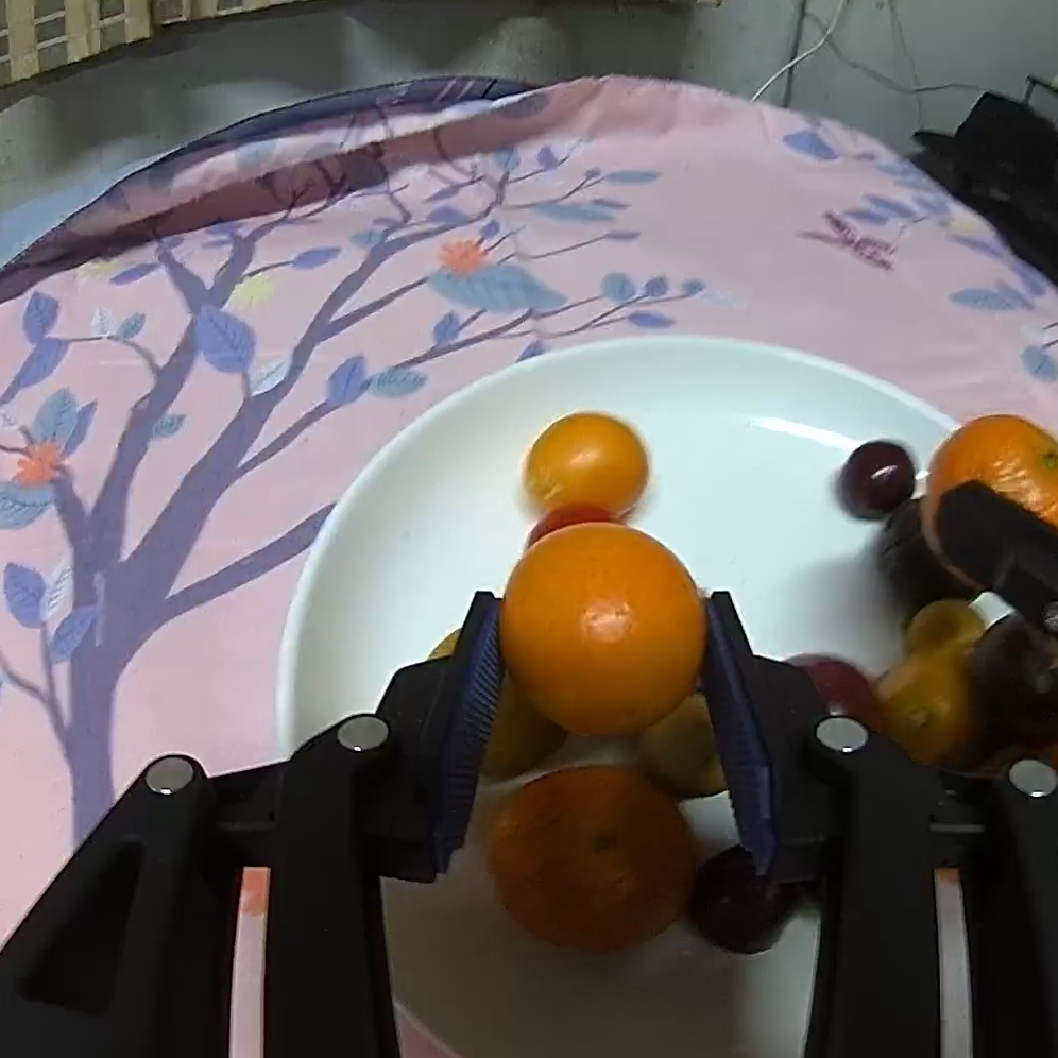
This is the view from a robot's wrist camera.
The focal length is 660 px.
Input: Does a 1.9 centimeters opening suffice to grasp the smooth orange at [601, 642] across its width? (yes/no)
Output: No.
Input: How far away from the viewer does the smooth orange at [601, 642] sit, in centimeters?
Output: Roughly 9.9 centimeters.
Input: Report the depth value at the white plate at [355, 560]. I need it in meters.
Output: Roughly 0.166 meters.
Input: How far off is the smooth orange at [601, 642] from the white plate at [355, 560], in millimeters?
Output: Roughly 94 millimeters.
